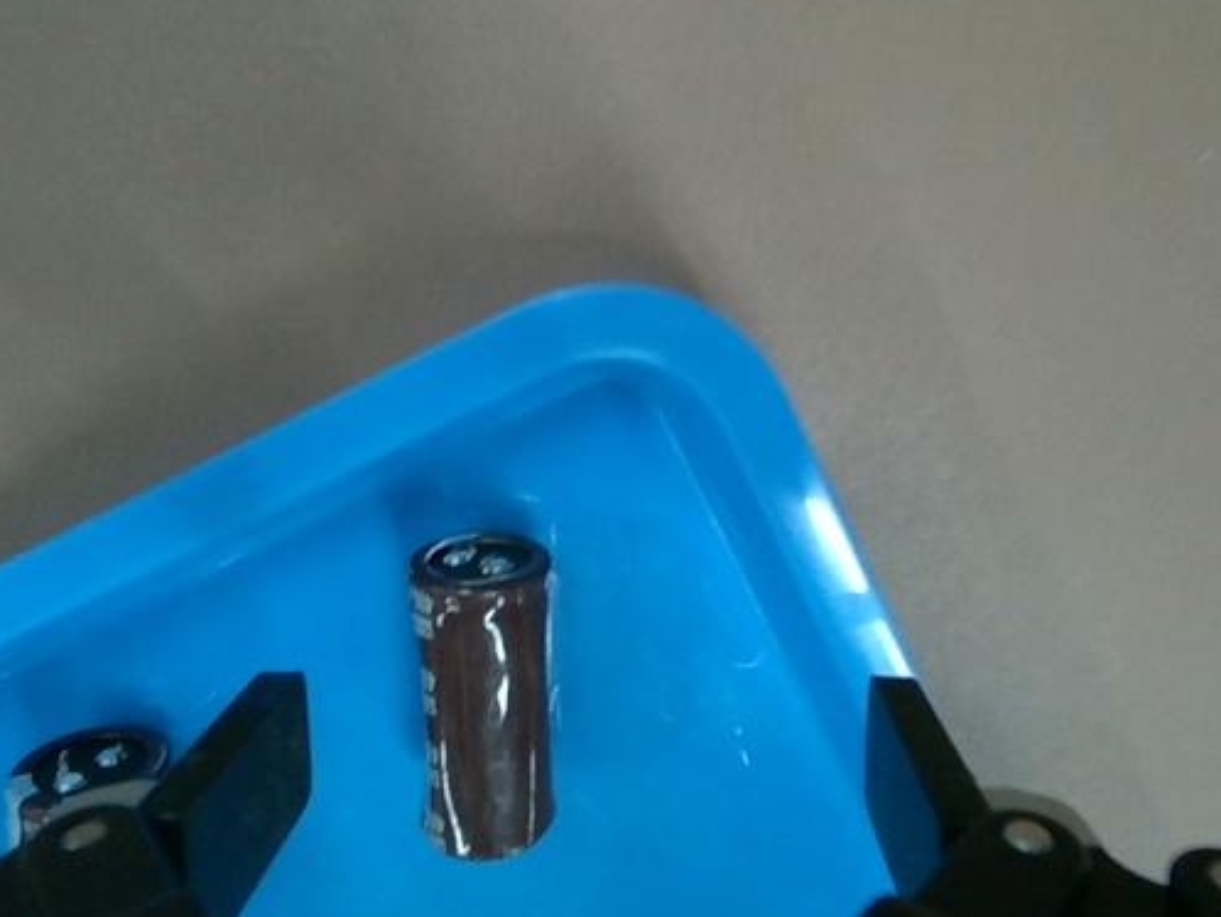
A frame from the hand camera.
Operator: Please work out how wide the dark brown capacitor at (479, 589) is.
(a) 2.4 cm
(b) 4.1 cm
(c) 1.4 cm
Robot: a
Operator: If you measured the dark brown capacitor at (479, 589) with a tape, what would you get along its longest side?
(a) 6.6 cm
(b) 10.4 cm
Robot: a
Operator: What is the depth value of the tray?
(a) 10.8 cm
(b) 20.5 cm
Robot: b
